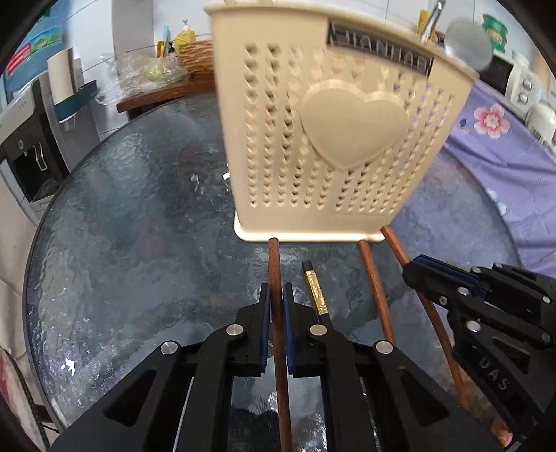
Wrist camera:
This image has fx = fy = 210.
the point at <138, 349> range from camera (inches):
4.2
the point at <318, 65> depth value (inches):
2.6
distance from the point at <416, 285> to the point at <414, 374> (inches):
3.2
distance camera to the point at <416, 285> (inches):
4.5
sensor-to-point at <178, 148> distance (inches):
9.9
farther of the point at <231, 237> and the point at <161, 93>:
point at <161, 93>
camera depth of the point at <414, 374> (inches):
1.8
